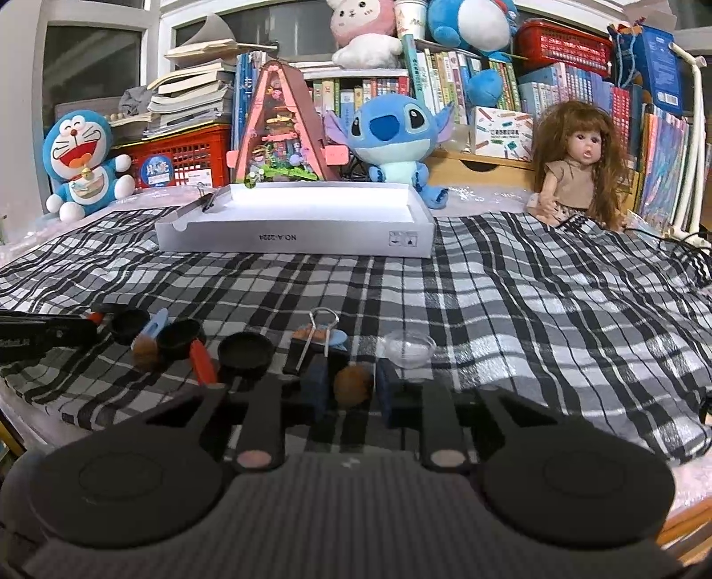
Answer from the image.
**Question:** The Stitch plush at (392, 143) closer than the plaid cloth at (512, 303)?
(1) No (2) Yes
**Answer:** (1) No

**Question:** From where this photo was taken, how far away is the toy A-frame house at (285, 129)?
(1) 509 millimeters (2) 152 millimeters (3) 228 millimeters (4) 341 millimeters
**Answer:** (1) 509 millimeters

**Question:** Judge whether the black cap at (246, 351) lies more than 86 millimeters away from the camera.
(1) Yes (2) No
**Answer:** (1) Yes

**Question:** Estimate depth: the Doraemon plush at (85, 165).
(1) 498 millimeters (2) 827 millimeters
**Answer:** (1) 498 millimeters

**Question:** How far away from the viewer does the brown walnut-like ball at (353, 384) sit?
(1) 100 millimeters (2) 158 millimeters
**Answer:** (2) 158 millimeters

